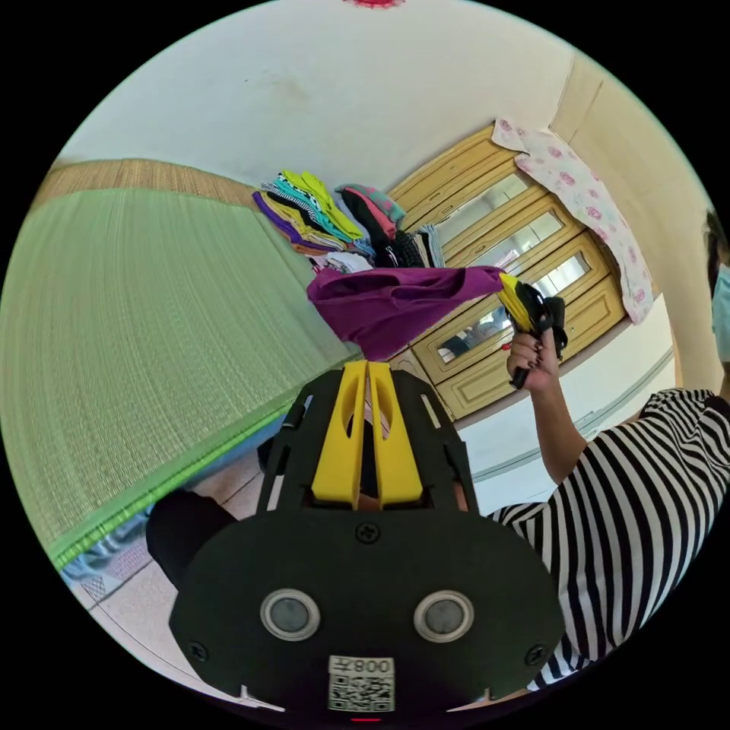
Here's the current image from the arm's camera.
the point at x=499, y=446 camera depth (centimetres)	147.0
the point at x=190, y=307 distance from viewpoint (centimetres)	31.4
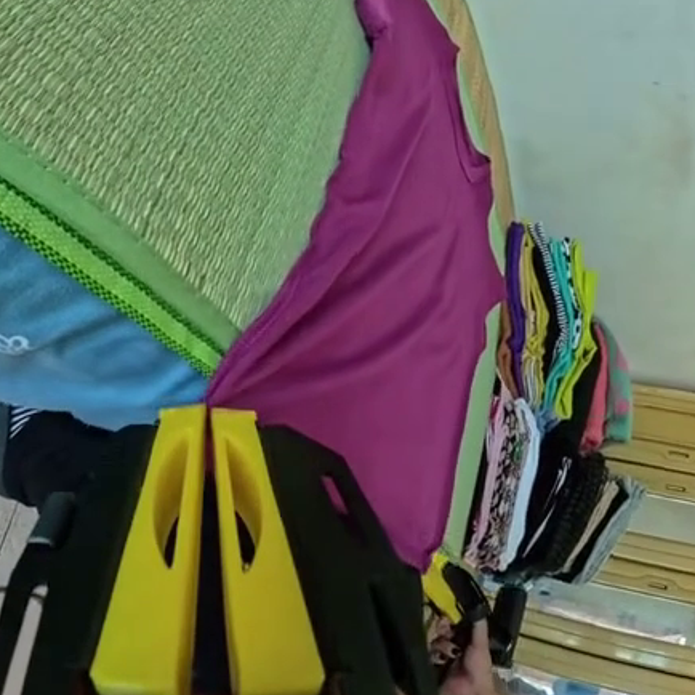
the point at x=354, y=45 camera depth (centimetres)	38.6
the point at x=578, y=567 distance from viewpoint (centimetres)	127.7
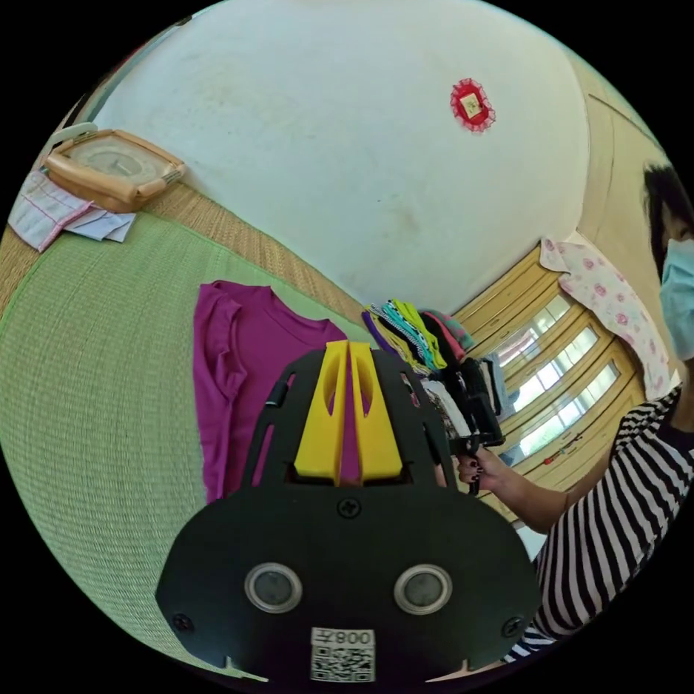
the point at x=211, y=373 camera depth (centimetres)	25.1
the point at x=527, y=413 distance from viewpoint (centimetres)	117.8
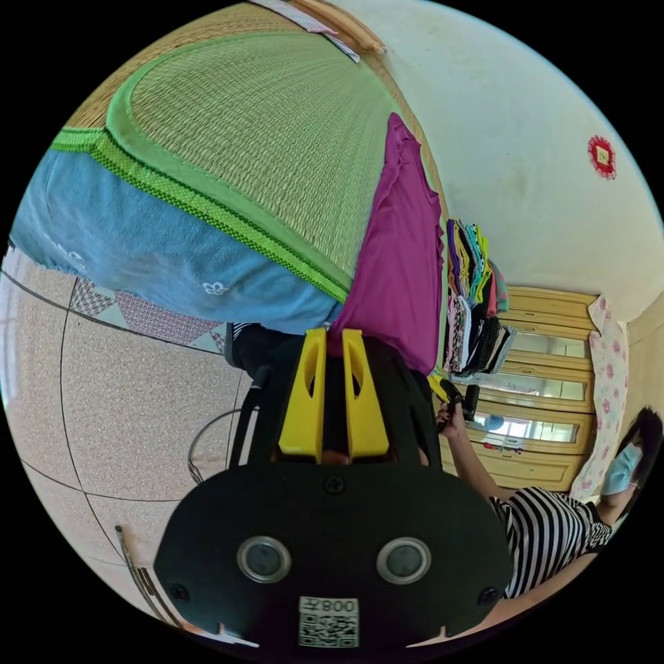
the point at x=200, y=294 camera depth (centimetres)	17.8
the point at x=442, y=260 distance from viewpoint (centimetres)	65.2
